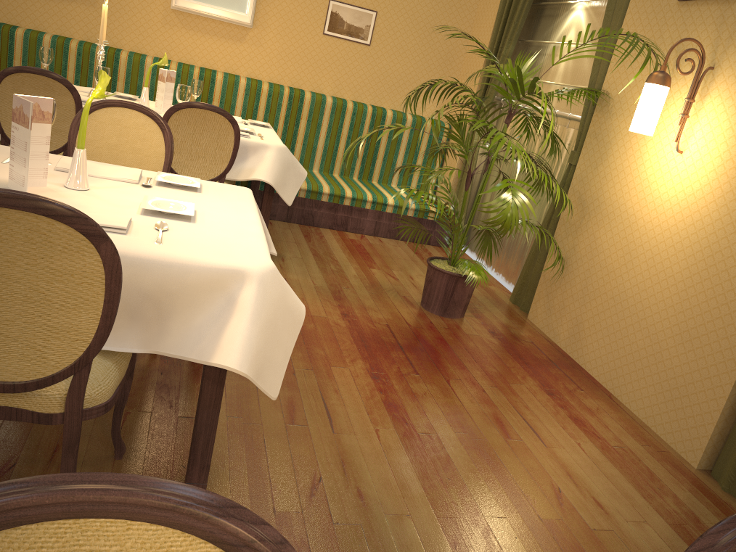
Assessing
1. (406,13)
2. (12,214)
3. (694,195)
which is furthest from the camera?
(406,13)

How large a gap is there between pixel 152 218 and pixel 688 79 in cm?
270

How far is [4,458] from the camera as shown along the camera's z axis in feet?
6.30

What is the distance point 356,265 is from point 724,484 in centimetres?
265

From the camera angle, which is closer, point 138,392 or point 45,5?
point 138,392

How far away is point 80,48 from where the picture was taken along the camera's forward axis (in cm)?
510

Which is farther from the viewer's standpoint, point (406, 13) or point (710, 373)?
point (406, 13)

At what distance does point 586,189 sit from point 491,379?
4.62ft

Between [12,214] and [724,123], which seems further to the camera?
[724,123]

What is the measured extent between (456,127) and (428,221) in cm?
183

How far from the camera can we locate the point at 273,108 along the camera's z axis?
5.58m

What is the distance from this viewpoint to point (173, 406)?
7.81ft

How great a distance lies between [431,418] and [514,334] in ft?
4.63

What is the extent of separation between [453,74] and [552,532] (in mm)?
4731

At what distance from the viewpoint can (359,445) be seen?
2415 millimetres

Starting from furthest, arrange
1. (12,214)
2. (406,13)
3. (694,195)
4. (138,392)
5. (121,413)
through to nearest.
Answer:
(406,13) > (694,195) > (138,392) > (121,413) > (12,214)

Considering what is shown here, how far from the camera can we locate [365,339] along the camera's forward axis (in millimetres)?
3382

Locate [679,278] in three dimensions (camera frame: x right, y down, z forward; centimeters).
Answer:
(150, 1, 309)

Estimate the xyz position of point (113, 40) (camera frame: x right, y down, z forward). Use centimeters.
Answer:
(-209, -194, 529)

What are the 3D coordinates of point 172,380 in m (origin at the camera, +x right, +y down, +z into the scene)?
(-0.78, 0.41, 2.56)

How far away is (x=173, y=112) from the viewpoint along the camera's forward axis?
351cm

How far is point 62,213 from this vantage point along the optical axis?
4.14 ft

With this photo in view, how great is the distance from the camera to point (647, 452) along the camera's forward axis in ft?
9.48
